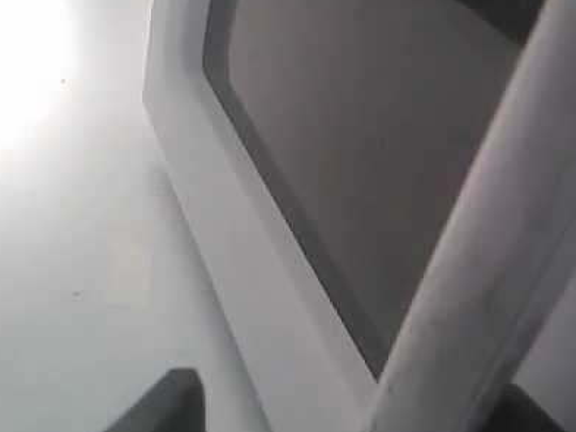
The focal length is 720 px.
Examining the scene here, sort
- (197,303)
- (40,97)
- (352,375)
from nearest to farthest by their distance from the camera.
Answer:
(352,375)
(197,303)
(40,97)

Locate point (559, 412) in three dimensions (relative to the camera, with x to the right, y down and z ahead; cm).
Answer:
(4.0, 2.9, 10.3)

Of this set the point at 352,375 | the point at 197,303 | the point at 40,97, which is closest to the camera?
the point at 352,375

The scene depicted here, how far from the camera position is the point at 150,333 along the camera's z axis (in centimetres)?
23.3

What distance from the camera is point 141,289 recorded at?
248mm

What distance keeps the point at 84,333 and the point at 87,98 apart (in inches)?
6.02

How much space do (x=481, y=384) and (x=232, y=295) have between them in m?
0.141

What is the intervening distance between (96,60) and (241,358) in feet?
0.704

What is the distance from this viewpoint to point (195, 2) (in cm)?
26.1

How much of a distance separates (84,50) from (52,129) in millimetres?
88

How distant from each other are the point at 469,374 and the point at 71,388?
0.148 m

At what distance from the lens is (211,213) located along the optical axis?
24.4 centimetres

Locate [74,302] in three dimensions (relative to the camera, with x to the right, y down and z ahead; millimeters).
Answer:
(-68, 28, 238)

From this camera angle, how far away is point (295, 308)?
19.5 cm

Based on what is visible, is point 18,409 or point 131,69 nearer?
point 18,409

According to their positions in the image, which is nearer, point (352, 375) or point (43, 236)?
point (352, 375)

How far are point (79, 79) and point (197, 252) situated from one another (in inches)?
5.46

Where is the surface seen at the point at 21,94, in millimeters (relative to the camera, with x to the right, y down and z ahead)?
(-119, -54, 338)

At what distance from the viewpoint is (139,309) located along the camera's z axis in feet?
0.790

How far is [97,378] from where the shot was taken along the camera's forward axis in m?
0.215

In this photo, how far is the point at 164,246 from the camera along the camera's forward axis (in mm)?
268

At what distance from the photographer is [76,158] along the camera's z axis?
30.4 centimetres

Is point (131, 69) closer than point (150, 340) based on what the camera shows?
No
